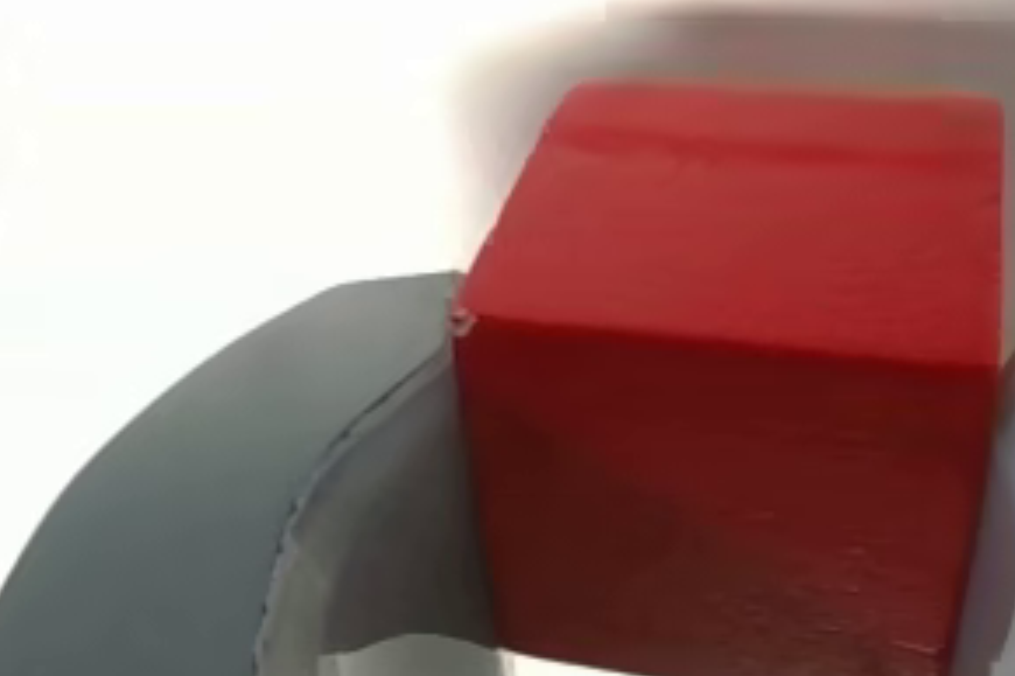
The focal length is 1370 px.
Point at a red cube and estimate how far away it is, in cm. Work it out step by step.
Position in the image: (740, 376)
Edges: (460, 388), (996, 408)
Size in the image = √((996 − 460)² + (408 − 388)²) = 536 px
Physical size ≈ 3.9 cm
Depth = focal length × physical size / size in the image = 1370 × 3.9 / 536 = 10.0 cm
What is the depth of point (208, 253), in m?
0.191
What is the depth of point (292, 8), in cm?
16.2
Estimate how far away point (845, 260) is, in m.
0.103
